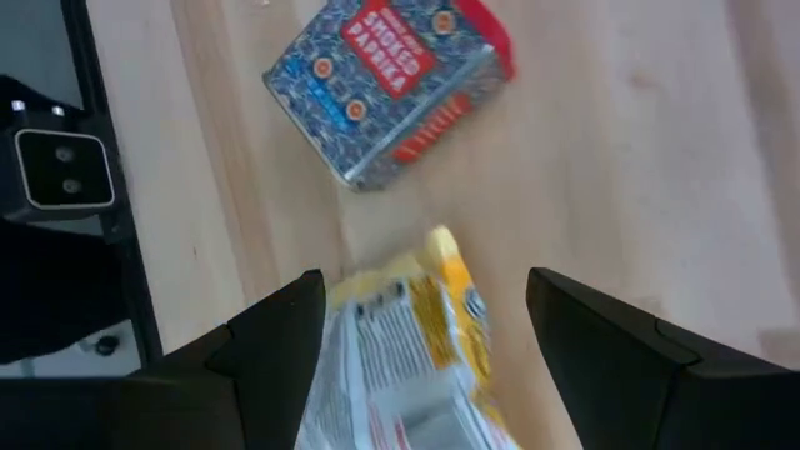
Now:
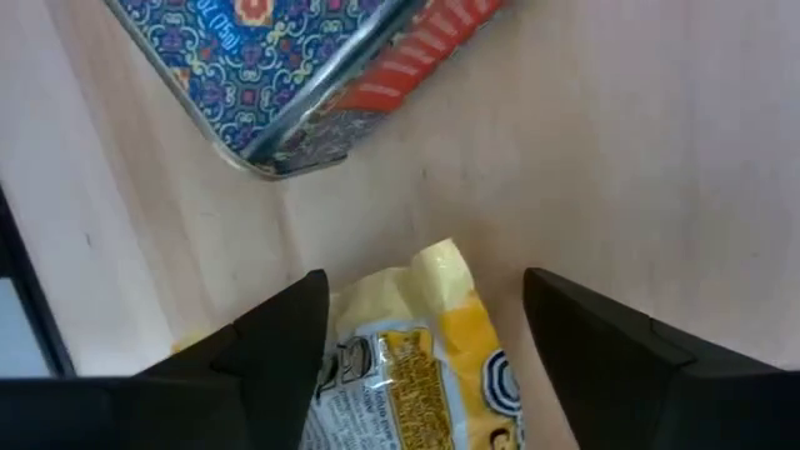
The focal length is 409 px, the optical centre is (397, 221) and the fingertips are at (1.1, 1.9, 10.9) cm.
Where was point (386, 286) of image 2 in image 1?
[409, 258]
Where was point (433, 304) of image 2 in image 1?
[436, 261]
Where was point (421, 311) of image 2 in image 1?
[429, 268]
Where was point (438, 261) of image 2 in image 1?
[439, 239]
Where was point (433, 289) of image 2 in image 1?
[436, 253]
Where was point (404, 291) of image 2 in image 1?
[418, 260]
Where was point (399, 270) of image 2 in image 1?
[415, 250]
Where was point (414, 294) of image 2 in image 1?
[424, 260]
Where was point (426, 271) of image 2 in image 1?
[433, 244]
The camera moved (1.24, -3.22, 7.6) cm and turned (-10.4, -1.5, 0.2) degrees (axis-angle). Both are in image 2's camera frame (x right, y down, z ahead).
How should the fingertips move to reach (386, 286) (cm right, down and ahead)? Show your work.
Same point in image 1: (409, 258)
Lens distortion: small
With the camera's turn undone = (409, 258) rotated by (10.4, 1.5, -0.2) degrees = (420, 183)
Shift in y = 183 - 286 = -103 px
Pixels from centre = 183 - 221 = -38 px
Depth = (focal length * move down - pixels from centre * move ahead) / shift = (409 * (-3.22) - (-38) * 7.6) / (-103) = (-1316.98 - (-288.8)) / (-103) = -1028.18 / (-103) = 10.0 cm
Right of the camera = (x - centre x) * depth / focal length = (386 - 397) * 10.0 / 409 = -0.3 cm
Down from the camera = (y - centre y) * depth / focal length = (286 - 221) * 10.0 / 409 = 1.6 cm
From the fingertips = (right, down, depth) - fingertips = (-0.3, 1.6, 10.0) - (1.1, 1.9, 10.9) = (-1.4, -0.3, -0.9) cm
Would closing now pinch that exact spot? yes
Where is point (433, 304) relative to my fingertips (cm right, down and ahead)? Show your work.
Same point in image 1: (436, 261)
Lens distortion: small
With the camera's turn undone = (436, 261) rotated by (10.4, 1.5, -0.2) degrees = (447, 186)
Shift in y = 186 - 304 = -118 px
Pixels from centre = 186 - 221 = -35 px
Depth = (focal length * move down - pixels from centre * move ahead) / shift = (409 * (-3.22) - (-35) * 7.6) / (-118) = (-1316.98 - (-266)) / (-118) = -1050.98 / (-118) = 8.9 cm
Right of the camera = (x - centre x) * depth / focal length = (433 - 397) * 8.9 / 409 = 0.8 cm
Down from the camera = (y - centre y) * depth / focal length = (304 - 221) * 8.9 / 409 = 1.8 cm
From the fingertips = (right, down, depth) - fingertips = (0.8, 1.8, 8.9) - (1.1, 1.9, 10.9) = (-0.3, -0.1, -2.0) cm
Would closing now pinch that exact spot? yes
